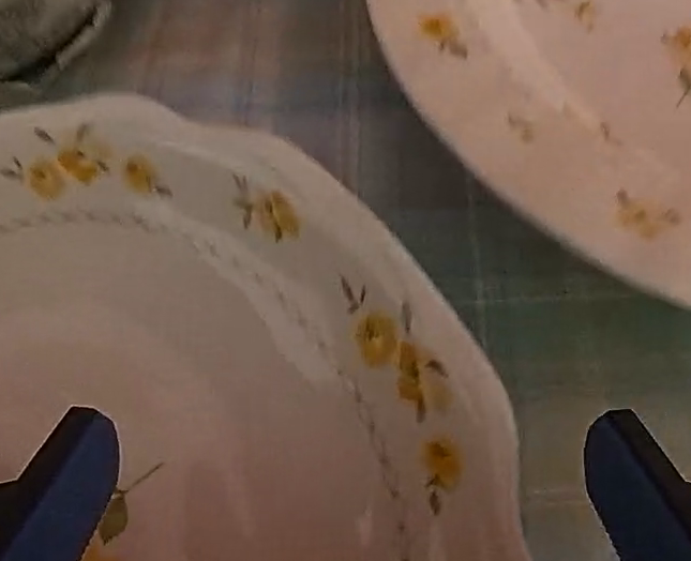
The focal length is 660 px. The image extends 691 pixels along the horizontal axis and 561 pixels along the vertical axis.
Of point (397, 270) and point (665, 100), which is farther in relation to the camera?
point (665, 100)

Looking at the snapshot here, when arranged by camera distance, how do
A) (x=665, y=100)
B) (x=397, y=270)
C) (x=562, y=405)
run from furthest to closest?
(x=665, y=100) → (x=562, y=405) → (x=397, y=270)

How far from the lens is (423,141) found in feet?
0.584

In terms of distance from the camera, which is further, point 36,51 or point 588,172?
point 36,51

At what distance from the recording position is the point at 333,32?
7.72 inches

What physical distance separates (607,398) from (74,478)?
4.59 inches

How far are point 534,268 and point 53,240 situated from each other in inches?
4.80

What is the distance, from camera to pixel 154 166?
147 millimetres

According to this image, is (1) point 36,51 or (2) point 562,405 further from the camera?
(1) point 36,51

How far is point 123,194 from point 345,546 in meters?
0.095

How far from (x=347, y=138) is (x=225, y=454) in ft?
0.299

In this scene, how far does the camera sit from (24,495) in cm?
8.2

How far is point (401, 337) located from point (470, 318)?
3.8 cm

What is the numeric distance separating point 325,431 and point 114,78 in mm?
134

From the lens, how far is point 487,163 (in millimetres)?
133

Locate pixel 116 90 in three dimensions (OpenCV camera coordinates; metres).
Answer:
(-0.073, -0.059, 0.195)

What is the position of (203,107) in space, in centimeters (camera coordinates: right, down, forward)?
(-4.2, -5.1, 18.9)

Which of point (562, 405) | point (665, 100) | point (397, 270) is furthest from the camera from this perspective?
point (665, 100)

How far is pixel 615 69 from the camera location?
0.173 m

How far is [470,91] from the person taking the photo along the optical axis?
141 millimetres

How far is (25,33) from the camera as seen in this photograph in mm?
159

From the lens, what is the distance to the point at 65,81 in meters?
0.199

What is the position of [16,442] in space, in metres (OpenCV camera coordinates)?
(-0.082, 0.041, 0.147)
